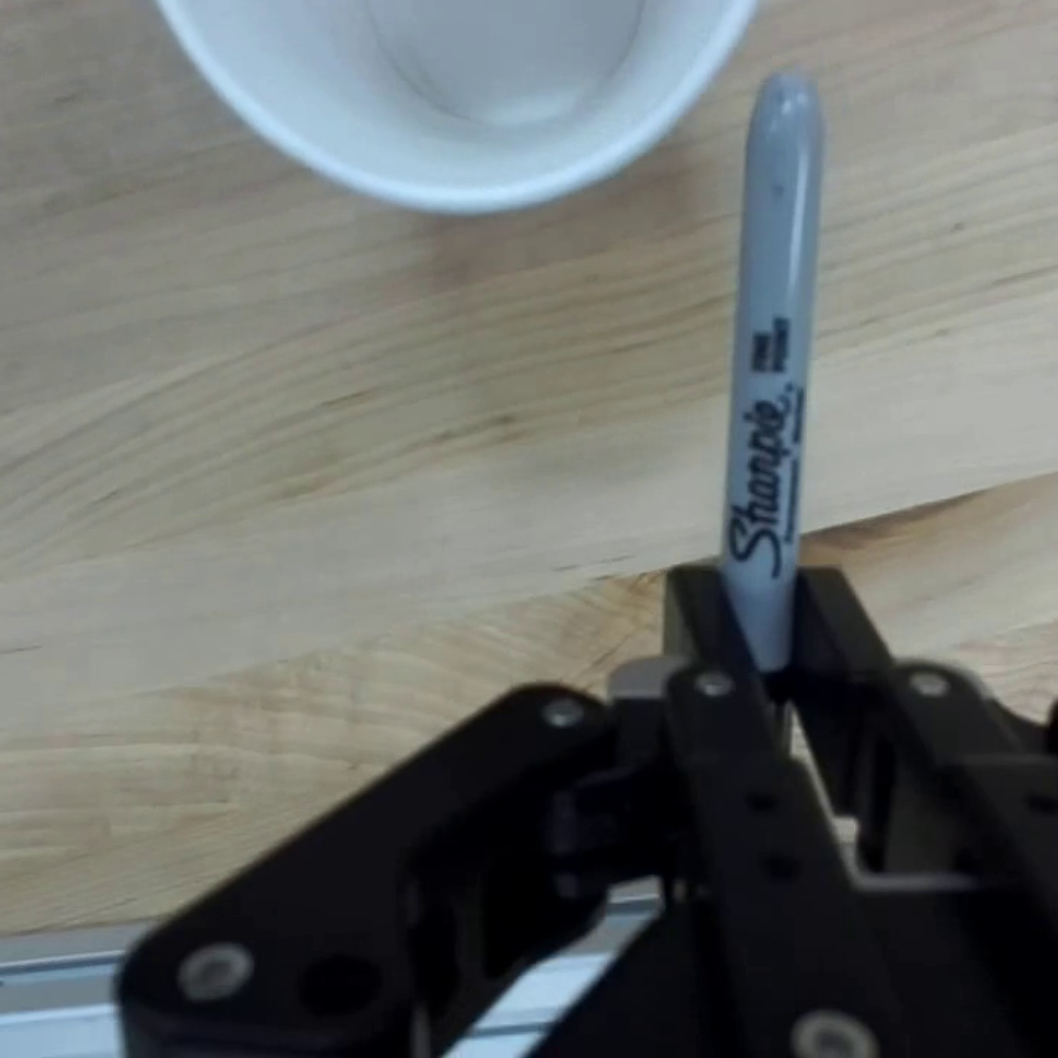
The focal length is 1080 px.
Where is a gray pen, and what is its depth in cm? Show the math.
Location: (758, 563)
Endpoints: (732, 369), (807, 374)
Apparent size = sqrt((807 - 732)**2 + (374 - 369)**2) = 75 px
Actual size ~ 1.1 cm
Depth = focal length * actual size / apparent size = 1080 * 1.1 / 75 = 15.8 cm
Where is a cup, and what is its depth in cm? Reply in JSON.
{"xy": [465, 105], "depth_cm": 24.6}
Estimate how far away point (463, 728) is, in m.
0.117
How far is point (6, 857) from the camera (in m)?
0.320
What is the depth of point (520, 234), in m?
0.261
